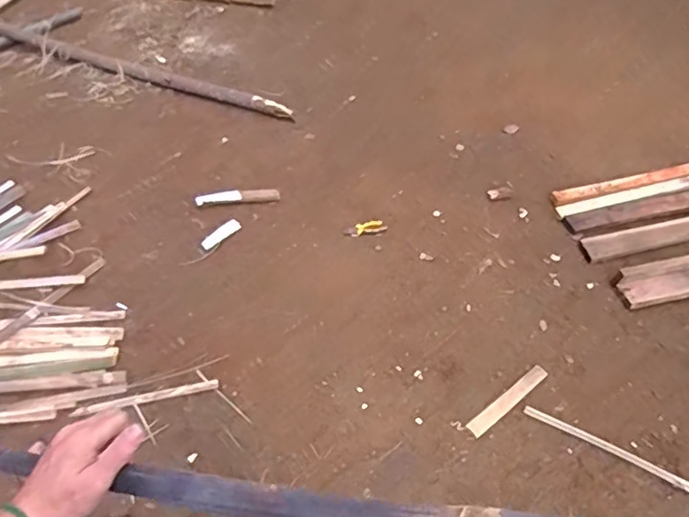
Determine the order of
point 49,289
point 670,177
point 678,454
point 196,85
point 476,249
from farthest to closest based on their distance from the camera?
1. point 196,85
2. point 670,177
3. point 476,249
4. point 49,289
5. point 678,454

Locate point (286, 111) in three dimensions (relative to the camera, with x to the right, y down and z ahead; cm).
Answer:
(-24.4, -61.9, 242.7)

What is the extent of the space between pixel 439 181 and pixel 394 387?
928mm

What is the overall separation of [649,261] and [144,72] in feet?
7.175

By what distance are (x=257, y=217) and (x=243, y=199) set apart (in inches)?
3.87

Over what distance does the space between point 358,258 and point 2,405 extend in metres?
1.108

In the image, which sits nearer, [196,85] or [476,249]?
[476,249]

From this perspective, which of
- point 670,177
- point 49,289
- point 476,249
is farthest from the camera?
point 670,177

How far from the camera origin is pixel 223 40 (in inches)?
105.27

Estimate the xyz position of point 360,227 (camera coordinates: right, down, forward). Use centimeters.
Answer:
(5.9, -10.9, 203.8)

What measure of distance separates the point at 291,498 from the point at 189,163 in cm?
192.1

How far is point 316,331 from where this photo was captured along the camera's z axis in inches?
69.23

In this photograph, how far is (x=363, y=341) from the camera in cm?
176.0

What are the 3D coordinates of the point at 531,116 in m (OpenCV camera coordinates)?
(0.822, -0.625, 2.444)

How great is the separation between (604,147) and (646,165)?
0.609ft

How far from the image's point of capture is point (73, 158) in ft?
7.134

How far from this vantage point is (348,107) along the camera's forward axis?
8.110 ft

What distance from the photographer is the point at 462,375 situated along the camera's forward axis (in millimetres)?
1698

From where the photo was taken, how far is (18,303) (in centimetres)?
177.0

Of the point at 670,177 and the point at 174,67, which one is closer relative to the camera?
the point at 670,177

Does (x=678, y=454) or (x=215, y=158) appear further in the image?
(x=215, y=158)

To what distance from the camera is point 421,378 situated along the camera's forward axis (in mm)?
1682

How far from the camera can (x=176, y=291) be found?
183.3cm
